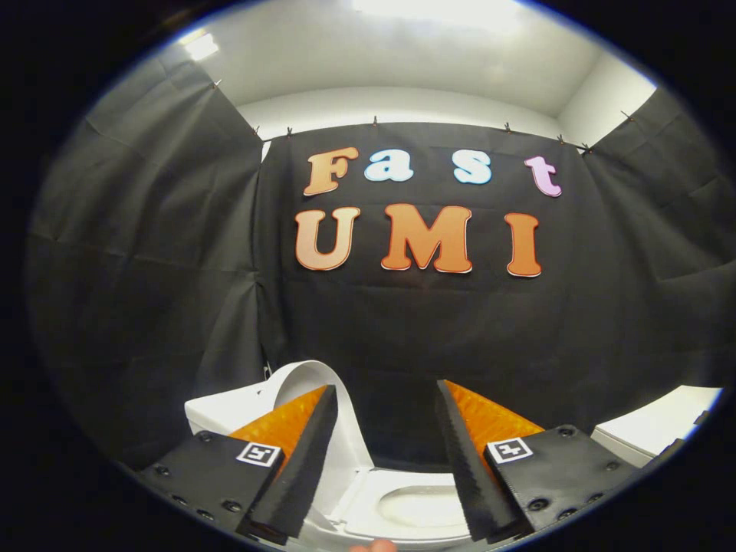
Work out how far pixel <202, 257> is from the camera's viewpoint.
0.989 m
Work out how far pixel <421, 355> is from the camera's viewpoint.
1.024 m
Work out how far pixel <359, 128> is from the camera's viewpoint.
1.282 m
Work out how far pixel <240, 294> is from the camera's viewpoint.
1.173 m
